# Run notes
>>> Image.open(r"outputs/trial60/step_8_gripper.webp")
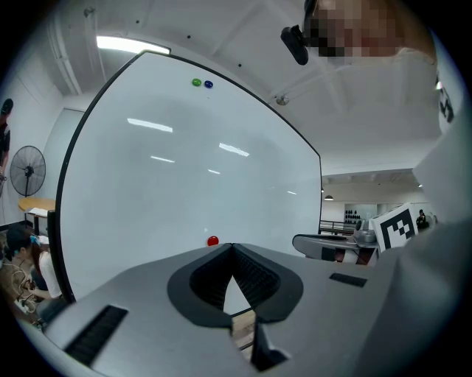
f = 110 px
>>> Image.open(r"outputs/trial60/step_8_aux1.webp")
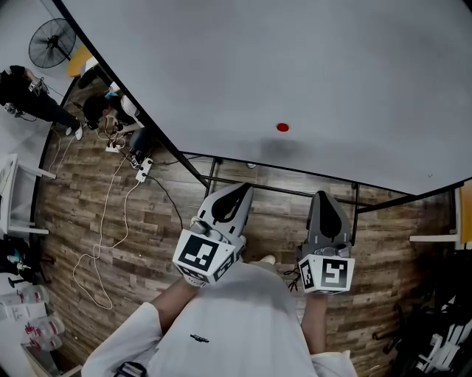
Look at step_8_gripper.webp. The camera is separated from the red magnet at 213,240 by 25.8 cm.
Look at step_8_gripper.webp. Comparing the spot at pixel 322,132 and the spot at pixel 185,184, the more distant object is the spot at pixel 322,132.
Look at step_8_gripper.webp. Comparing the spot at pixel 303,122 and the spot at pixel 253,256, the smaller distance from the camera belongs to the spot at pixel 253,256.
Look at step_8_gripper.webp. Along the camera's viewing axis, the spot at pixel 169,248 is 20.5 cm out.
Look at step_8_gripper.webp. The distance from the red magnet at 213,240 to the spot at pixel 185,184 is 15.3 cm.
